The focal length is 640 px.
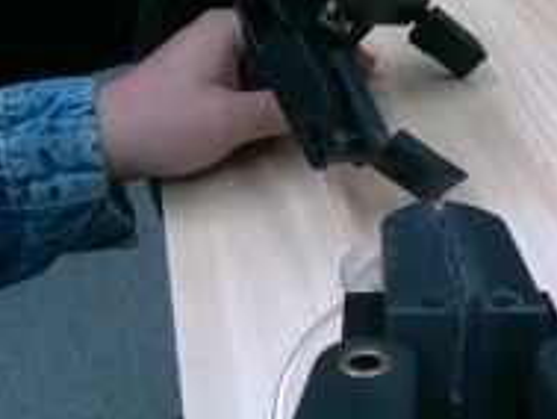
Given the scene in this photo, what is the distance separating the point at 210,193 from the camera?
0.339 metres

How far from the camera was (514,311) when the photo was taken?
75 mm

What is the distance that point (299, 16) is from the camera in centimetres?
26.8

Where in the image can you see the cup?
[307, 367]

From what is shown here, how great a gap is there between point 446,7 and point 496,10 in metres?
0.033

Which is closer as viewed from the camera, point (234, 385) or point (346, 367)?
point (346, 367)

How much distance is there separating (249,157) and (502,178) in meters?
0.134

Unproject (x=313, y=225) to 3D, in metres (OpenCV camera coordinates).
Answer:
(0.018, 0.008, 0.306)

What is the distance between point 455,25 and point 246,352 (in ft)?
0.669

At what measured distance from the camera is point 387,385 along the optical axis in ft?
0.216

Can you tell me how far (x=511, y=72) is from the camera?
345 millimetres

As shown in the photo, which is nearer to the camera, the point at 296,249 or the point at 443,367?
the point at 443,367

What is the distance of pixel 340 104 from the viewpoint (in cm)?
26.7

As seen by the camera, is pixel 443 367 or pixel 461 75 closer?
pixel 443 367

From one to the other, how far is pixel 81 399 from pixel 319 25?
94.2 centimetres

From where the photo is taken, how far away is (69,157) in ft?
1.001

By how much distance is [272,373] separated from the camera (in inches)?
10.16

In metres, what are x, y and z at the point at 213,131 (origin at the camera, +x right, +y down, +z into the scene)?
(-0.029, -0.037, 0.313)
